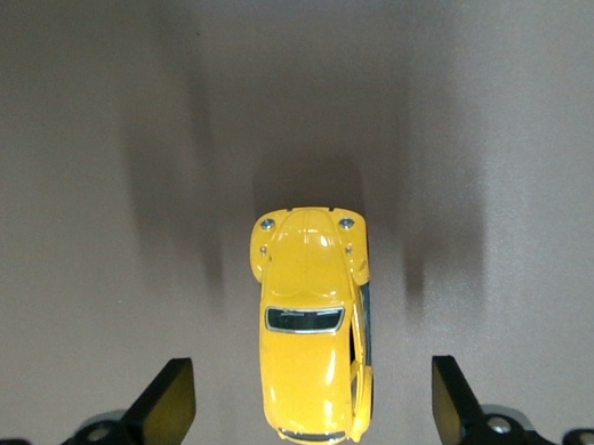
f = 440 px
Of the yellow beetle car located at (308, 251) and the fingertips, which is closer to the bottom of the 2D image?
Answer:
the fingertips
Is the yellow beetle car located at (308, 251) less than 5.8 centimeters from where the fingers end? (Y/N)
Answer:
Y
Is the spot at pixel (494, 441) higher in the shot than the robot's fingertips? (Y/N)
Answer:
N
